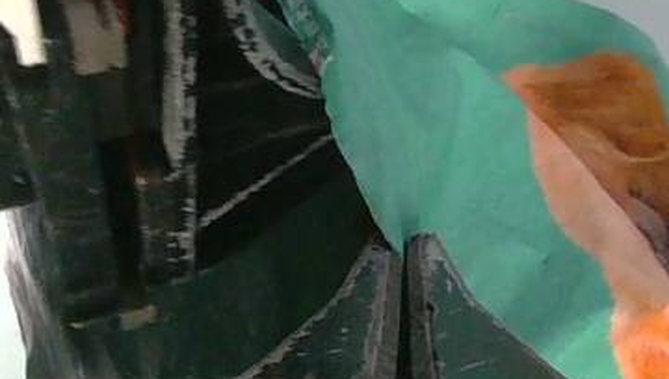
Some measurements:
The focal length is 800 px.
does pixel (103, 49) exceed 20cm in distance from the camera
True or false?
false
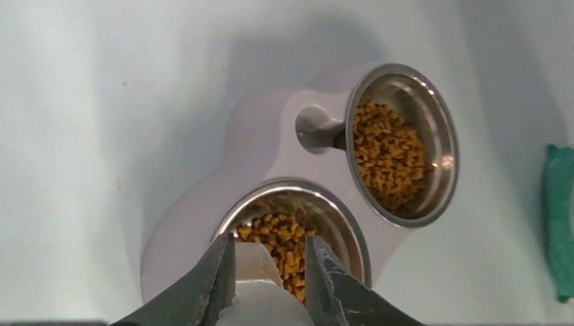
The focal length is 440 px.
does pixel (273, 14) exceed 80cm in distance from the camera
True or false?
false
